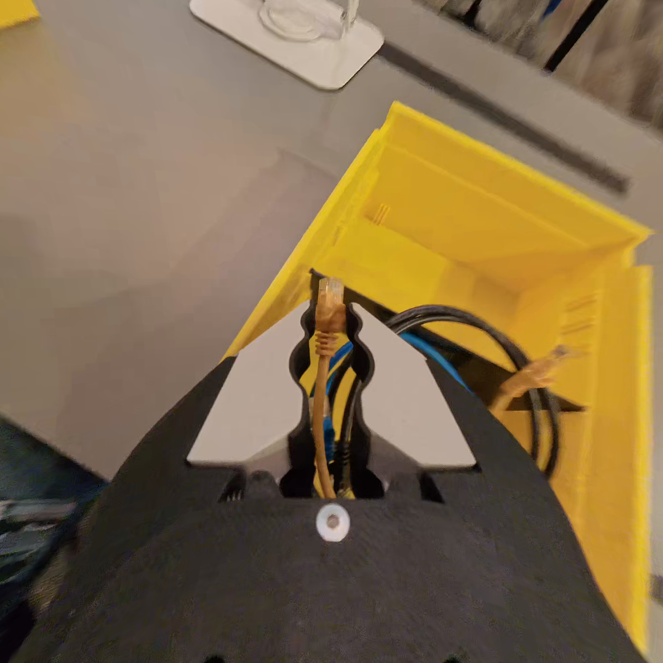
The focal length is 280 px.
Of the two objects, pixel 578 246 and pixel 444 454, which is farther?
pixel 578 246

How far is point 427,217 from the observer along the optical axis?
265 millimetres

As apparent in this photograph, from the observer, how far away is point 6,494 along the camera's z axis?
213 millimetres

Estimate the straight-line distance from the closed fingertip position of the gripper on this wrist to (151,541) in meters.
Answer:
0.121

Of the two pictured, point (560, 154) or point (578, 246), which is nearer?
point (578, 246)

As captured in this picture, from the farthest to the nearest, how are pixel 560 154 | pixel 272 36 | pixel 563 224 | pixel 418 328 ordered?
pixel 560 154
pixel 272 36
pixel 563 224
pixel 418 328

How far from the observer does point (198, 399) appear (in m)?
0.078

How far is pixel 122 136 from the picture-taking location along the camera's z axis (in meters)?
0.280

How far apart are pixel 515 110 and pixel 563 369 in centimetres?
41.6

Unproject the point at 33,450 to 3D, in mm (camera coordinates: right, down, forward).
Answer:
(-243, 97, 227)

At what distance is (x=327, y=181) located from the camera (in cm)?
30.7

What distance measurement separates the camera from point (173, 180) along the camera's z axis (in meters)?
0.274

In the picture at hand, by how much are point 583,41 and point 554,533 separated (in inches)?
134.87

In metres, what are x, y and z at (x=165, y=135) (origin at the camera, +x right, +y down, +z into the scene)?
(-0.173, -0.204, 0.290)

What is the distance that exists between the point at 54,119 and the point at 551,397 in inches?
19.12

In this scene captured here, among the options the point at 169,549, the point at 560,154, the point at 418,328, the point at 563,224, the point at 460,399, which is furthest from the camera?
the point at 560,154

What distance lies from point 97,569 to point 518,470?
8.3 cm

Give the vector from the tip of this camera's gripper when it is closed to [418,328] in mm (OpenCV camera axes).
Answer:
(56, 13, 29)

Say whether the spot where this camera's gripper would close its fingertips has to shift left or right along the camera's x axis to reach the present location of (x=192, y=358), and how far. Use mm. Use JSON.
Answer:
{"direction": "left", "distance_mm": 113}

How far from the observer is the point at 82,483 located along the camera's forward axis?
25.6 centimetres

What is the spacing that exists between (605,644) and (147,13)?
23.40 inches

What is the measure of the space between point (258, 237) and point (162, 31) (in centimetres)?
31.2

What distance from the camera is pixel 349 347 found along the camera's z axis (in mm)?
173

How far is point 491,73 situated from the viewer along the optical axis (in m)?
0.429

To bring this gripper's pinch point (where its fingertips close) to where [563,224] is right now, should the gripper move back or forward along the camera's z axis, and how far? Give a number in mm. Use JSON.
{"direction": "forward", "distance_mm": 69}

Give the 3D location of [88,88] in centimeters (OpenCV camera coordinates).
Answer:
(-25.5, -25.4, 29.2)
